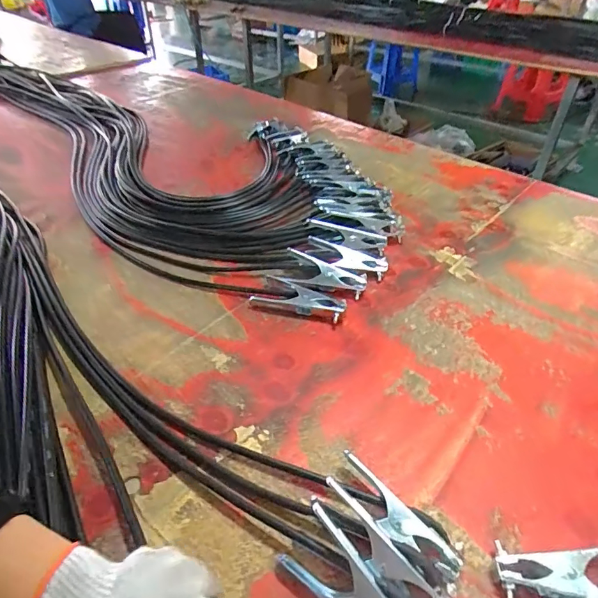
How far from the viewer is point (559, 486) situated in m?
0.45

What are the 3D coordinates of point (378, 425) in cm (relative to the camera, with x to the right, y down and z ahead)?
(9.1, 14.5, 50.2)

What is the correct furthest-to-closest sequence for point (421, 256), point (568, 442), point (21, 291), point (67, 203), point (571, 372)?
point (67, 203) → point (421, 256) → point (21, 291) → point (571, 372) → point (568, 442)

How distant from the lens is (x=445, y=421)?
1.662 ft

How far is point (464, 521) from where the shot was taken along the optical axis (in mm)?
418

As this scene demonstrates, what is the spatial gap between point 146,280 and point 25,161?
0.57 m

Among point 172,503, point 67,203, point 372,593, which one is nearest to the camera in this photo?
point 372,593

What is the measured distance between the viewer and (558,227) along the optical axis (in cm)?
81.7

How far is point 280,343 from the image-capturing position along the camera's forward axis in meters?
0.60

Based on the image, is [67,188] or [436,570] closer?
[436,570]

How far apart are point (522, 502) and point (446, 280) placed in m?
0.36

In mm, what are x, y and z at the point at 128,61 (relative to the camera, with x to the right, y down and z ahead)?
(-666, -927, 1711)

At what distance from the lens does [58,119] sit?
3.984 feet

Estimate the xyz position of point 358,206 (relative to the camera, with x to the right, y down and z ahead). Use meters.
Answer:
(0.110, -0.171, 0.813)

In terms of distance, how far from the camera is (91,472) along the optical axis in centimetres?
45.8

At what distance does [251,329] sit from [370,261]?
232 mm

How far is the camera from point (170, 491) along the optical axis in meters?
0.44

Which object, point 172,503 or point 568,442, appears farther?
point 568,442

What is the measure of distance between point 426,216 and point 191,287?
480mm

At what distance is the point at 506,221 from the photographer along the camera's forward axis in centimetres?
83.6

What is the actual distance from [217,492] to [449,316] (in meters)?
0.40

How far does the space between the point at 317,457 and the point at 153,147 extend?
2.979 ft

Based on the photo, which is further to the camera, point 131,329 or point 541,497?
point 131,329
